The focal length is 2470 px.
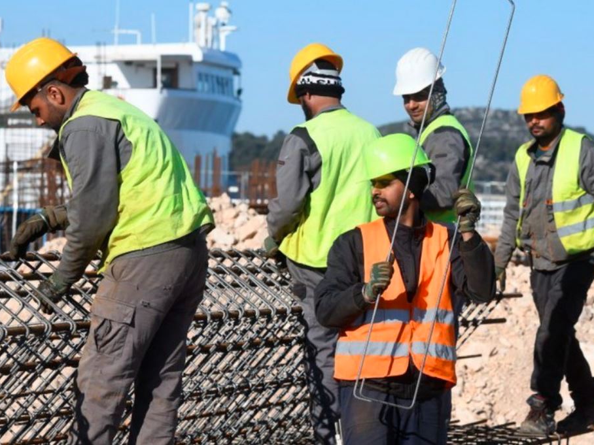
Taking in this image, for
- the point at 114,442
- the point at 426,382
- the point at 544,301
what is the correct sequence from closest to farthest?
the point at 426,382 → the point at 114,442 → the point at 544,301

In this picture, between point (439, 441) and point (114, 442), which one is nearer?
point (439, 441)

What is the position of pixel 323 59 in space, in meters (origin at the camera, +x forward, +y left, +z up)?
(13.05, -0.14, 0.86)

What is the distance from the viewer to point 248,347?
1266 cm

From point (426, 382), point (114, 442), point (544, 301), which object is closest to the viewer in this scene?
point (426, 382)

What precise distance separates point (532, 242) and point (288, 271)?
2.68m

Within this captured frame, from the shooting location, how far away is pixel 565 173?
1520cm

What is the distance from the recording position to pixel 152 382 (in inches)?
421

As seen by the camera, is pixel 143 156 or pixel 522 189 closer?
pixel 143 156

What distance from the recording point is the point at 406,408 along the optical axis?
9362 mm

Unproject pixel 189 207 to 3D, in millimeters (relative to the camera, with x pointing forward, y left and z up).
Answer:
(10511, 458, 64)

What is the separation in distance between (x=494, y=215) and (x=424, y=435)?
218 feet

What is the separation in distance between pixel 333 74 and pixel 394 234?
12.5ft

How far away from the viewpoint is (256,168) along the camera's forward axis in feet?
225

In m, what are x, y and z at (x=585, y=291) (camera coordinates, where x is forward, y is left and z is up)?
(15.22, -1.78, -0.43)

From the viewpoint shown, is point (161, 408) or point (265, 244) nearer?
point (161, 408)

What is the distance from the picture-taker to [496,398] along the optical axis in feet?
68.6

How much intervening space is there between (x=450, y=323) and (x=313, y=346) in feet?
9.95

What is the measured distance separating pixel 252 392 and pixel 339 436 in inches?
117

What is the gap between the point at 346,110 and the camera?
12.9m

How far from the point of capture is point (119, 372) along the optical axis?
33.1 ft

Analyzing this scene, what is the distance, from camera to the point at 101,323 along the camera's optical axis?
1014 cm

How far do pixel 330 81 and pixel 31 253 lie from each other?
218cm
